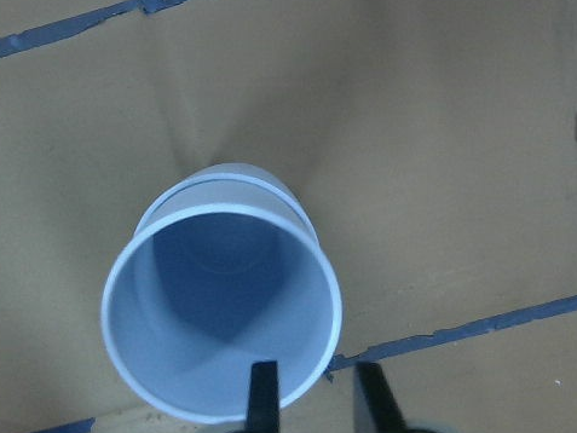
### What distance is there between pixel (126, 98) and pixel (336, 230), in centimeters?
14.4 cm

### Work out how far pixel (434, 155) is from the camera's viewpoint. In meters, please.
0.324 m

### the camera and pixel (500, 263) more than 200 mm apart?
Yes

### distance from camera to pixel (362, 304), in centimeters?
34.8 cm

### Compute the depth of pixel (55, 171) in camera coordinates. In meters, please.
0.322 m

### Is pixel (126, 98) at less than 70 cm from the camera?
Yes

